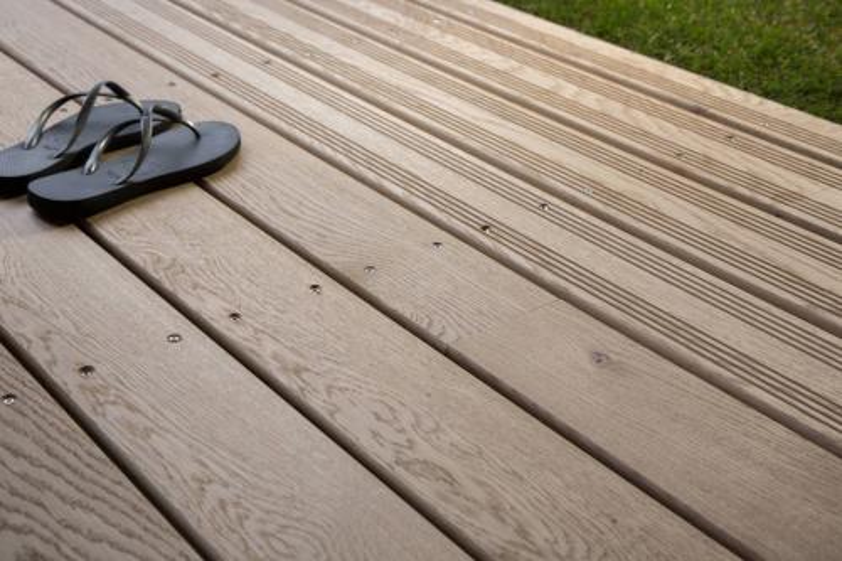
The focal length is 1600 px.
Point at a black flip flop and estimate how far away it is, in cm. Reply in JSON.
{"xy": [137, 169], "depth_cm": 174.3}
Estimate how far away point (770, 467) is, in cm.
142.4
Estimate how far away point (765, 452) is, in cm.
143.8
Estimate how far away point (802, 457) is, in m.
1.437
